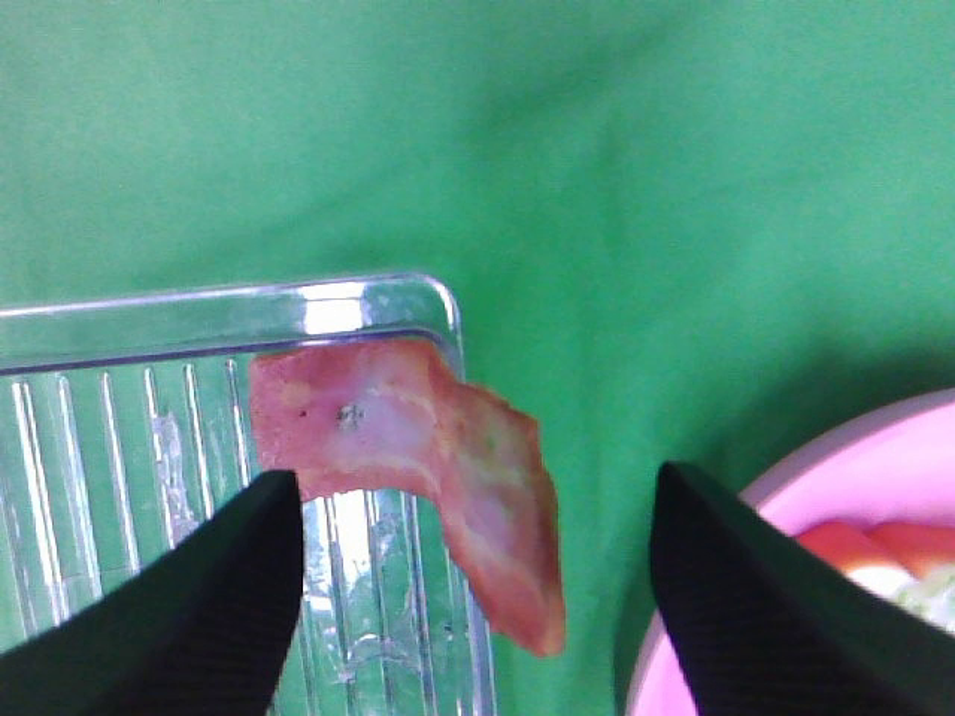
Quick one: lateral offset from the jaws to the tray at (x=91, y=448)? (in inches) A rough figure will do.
Left 4in.
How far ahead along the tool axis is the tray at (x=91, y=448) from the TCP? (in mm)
Approx. 75mm.
